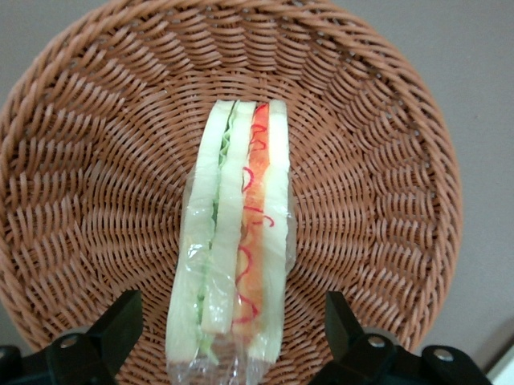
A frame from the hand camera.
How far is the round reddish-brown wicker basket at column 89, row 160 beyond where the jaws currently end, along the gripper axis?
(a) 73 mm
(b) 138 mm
a
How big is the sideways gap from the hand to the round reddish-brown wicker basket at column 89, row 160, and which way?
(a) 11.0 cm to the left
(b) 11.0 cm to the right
a
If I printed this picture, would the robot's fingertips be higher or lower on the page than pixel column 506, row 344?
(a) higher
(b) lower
a
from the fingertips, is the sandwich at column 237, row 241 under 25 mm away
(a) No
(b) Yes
a
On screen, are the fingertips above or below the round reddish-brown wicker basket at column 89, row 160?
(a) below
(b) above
a
